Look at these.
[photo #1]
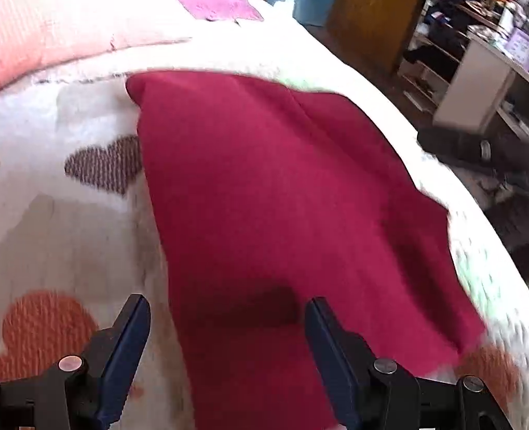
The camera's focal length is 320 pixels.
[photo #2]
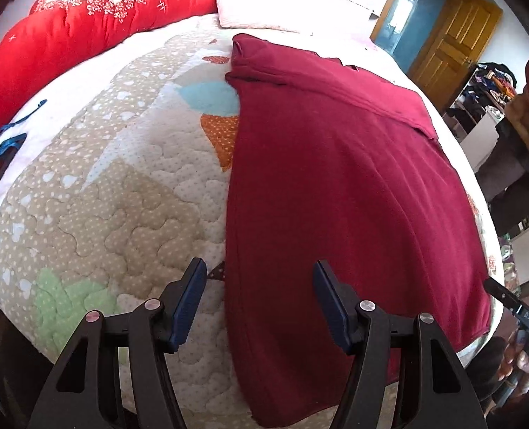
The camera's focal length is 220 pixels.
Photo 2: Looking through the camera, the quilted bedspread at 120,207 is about 5.1 inches away.
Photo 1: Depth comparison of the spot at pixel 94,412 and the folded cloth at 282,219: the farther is the folded cloth at 282,219.
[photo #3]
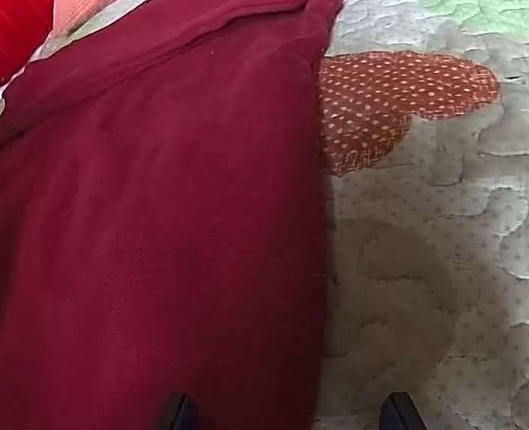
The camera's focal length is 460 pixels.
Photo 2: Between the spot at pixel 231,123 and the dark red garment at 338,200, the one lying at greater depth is the spot at pixel 231,123.
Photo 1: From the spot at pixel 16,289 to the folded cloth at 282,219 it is 6.1 inches.
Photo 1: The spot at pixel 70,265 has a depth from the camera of 6.2 inches.
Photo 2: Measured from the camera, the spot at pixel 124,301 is 4.1 inches away.
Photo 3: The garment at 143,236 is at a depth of 7.3 inches.
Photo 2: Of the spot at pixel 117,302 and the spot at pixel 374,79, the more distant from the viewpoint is the spot at pixel 374,79.
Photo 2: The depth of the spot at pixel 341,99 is 9.8 inches.
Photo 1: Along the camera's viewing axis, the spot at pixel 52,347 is 4.9 inches out.
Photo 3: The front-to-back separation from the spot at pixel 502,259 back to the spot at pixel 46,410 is 1.4 inches.
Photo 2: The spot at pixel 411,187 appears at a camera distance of 7.6 inches.
